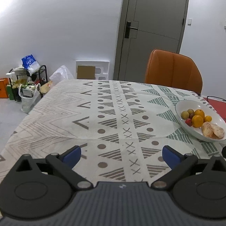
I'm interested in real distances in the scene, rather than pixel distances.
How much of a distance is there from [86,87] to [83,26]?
1.353 m

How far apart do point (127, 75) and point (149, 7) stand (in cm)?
102.8

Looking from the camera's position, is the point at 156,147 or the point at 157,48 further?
the point at 157,48

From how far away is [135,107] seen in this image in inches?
15.49

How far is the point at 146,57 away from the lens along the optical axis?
1610mm

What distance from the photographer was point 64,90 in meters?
0.472

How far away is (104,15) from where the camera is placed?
1285 millimetres

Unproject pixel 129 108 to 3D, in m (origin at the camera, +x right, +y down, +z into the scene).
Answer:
(0.049, -0.013, 0.383)

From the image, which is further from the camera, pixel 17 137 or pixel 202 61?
pixel 202 61

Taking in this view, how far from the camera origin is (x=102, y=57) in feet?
5.304

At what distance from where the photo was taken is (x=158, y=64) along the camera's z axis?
74.0 centimetres

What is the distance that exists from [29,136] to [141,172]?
26.9cm

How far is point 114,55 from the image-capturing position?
1595mm

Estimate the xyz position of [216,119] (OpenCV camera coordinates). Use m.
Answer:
(0.366, 0.020, 0.352)

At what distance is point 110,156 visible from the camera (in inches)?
9.95

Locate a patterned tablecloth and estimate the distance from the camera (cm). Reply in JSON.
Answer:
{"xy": [106, 111], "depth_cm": 36.8}

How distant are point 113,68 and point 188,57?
107.3cm

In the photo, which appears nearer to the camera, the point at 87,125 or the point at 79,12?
the point at 87,125
